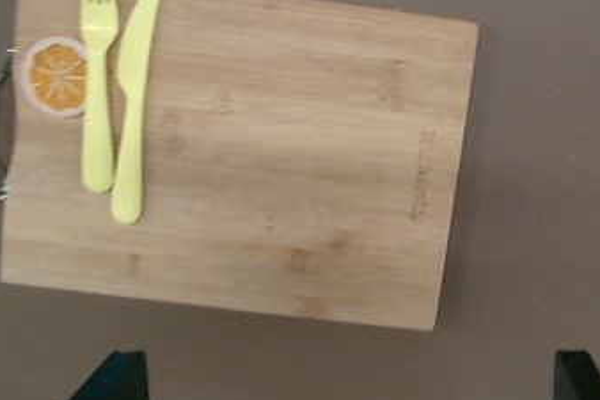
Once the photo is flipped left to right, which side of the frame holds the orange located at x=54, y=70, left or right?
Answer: right
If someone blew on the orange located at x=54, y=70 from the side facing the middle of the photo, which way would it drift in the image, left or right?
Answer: left
